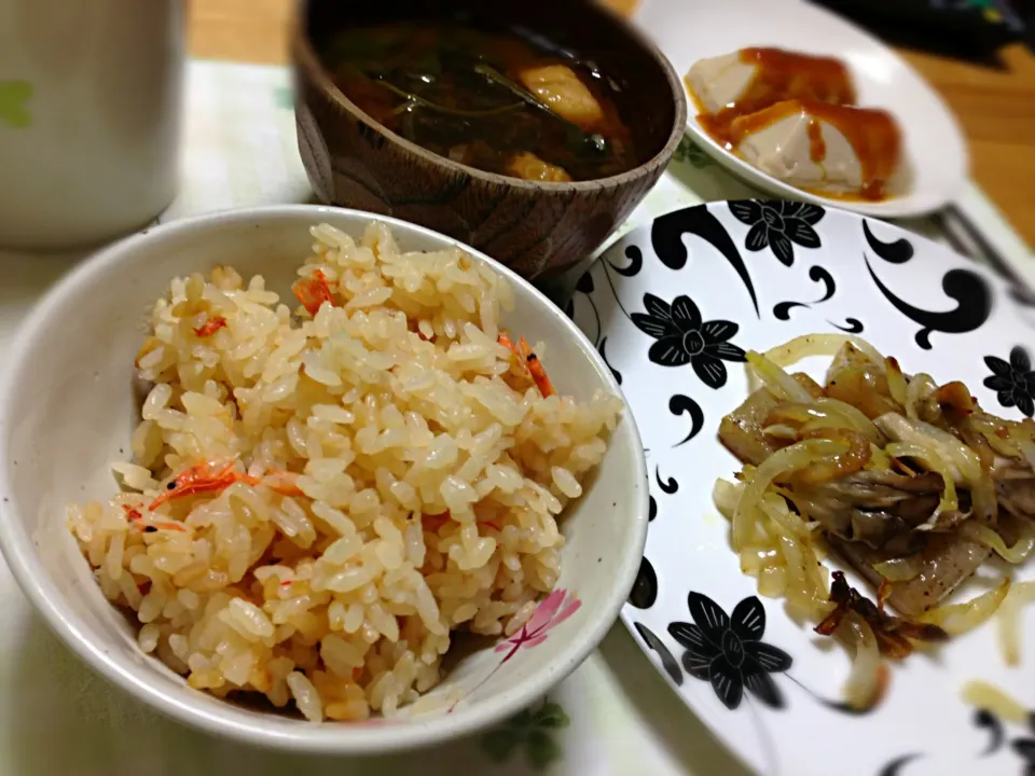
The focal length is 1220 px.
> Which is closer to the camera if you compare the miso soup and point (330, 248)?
point (330, 248)
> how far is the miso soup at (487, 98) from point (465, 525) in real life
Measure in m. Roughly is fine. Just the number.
0.16
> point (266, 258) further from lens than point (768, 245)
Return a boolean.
False
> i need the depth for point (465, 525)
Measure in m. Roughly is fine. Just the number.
0.25
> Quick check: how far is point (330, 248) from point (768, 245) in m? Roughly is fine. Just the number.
0.17
